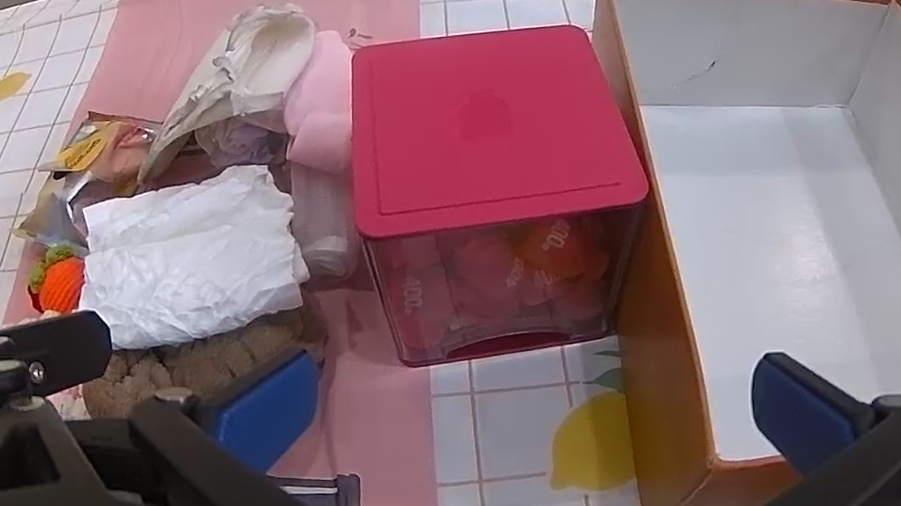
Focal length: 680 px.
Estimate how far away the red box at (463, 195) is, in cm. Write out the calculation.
Actual size ≈ 11.6 cm
Endpoints: (355, 210), (644, 172)
Size in pixels = √((644 − 355)² + (210 − 172)²) = 291 px
Depth = focal length × actual size ÷ size in pixels = 680 × 11.6 ÷ 291 = 27.1 cm
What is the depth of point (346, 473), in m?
0.296
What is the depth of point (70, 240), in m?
0.337
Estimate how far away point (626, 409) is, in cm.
32.7
